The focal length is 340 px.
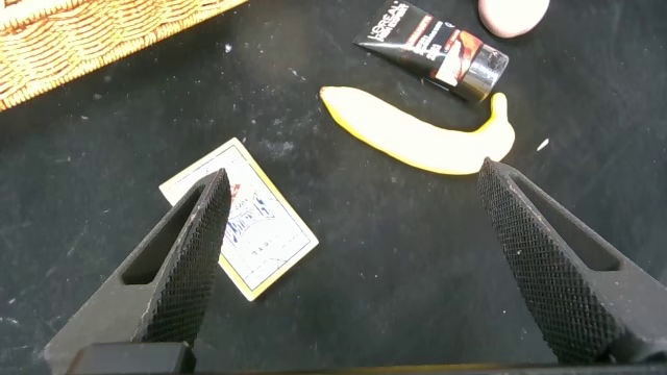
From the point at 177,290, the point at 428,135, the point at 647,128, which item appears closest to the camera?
the point at 177,290

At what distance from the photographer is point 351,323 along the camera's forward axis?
0.801 feet

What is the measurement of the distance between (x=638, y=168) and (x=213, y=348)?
1.528 ft

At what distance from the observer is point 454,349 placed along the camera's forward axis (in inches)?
10.26

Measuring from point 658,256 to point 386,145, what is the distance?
328 mm

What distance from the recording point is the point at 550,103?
0.36 meters

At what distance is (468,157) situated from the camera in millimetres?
278

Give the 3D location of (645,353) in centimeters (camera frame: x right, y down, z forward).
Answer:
(5.7, 3.0, 6.0)

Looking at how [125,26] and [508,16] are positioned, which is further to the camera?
[508,16]

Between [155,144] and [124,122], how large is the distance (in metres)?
0.03

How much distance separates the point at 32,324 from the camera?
196mm

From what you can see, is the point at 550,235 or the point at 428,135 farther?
the point at 428,135

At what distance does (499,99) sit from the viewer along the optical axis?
31.9cm

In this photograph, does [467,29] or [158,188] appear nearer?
[158,188]

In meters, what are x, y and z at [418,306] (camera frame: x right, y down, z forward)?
(0.071, 0.094, 0.261)

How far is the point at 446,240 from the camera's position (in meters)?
0.28

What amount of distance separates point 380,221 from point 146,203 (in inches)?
6.76

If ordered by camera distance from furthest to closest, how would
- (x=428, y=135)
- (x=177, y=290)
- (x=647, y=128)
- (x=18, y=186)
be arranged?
(x=647, y=128)
(x=428, y=135)
(x=18, y=186)
(x=177, y=290)

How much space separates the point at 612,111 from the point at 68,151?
1.731 ft

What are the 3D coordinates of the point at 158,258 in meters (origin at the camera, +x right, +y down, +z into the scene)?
(-0.041, 0.018, 0.081)

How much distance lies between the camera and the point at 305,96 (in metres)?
0.28

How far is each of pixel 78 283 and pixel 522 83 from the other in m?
0.43

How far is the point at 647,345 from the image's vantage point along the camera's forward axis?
0.06m
